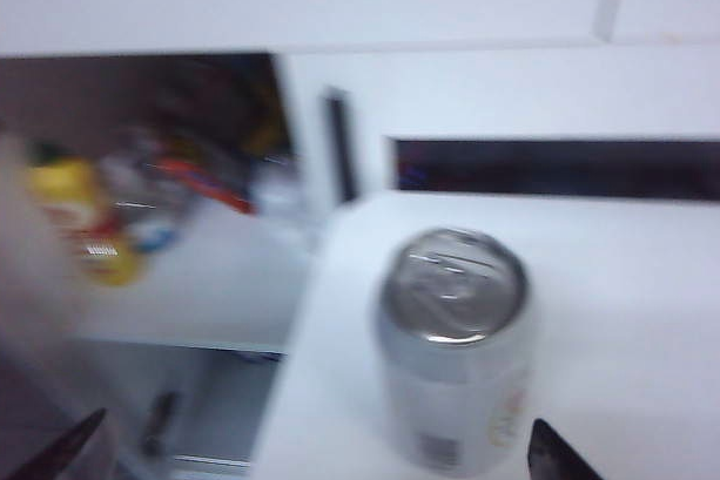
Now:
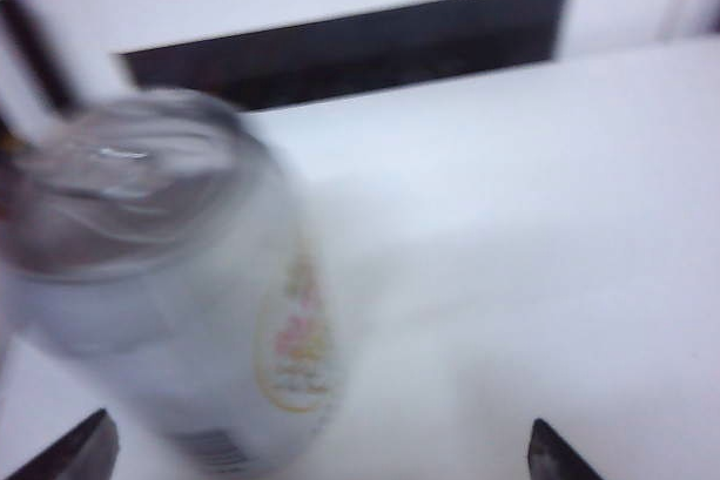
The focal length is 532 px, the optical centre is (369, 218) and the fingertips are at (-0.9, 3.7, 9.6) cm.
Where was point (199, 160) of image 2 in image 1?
[494, 284]
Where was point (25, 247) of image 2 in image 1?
[396, 309]
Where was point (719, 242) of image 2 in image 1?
out of view
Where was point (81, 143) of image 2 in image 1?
[420, 254]
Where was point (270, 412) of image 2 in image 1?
[485, 443]
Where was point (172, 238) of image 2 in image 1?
[474, 329]
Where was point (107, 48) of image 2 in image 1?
[383, 132]
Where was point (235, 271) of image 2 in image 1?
[506, 360]
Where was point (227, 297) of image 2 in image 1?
[496, 373]
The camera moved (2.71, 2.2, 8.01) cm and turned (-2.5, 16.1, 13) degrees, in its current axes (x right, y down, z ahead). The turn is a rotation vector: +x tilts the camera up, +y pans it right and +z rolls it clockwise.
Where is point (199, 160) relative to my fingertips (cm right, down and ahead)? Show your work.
In image 1: (494, 284)
Lens distortion: small
With the camera's turn undone = (494, 284) rotated by (2.5, -16.1, -13) degrees = (352, 247)
Disparity in x = 352 - 199 = 153 px
Pixels from centre = 352 - 369 = -17 px
Depth = (focal length × move right - pixels from centre × move ahead) / disparity = (532 × 2.71 - (-17) × 8.01) / 153 = (1441.72 - (-136.17)) / 153 = 1577.89 / 153 = 10.3 cm
Right of the camera = (x - centre x) × depth / focal length = (199 - 369) × 10.3 / 532 = -3.3 cm
Down from the camera = (y - centre y) × depth / focal length = (160 - 218) × 10.3 / 532 = -1.1 cm
Offset = (right, down, depth) - fingertips = (-3.3, -1.1, 10.3) - (-0.9, 3.7, 9.6) = (-2.4, -4.8, 0.7) cm
Is that point where the fingertips would close? no
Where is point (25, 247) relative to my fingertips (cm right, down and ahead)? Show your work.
In image 1: (396, 309)
Lens distortion: small
With the camera's turn undone = (396, 309) rotated by (2.5, -16.1, -13) degrees = (264, 296)
Disparity in x = 264 - 25 = 239 px
Pixels from centre = 264 - 369 = -105 px
Depth = (focal length × move right - pixels from centre × move ahead) / disparity = (532 × 2.71 - (-105) × 8.01) / 239 = (1441.72 - (-841.05)) / 239 = 2282.77 / 239 = 9.6 cm
Right of the camera = (x - centre x) × depth / focal length = (25 - 369) × 9.6 / 532 = -6.2 cm
Down from the camera = (y - centre y) × depth / focal length = (247 - 218) × 9.6 / 532 = 0.5 cm
Offset = (right, down, depth) - fingertips = (-6.2, 0.5, 9.6) - (-0.9, 3.7, 9.6) = (-5.3, -3.2, 0.0) cm
Is that point where the fingertips would close? no
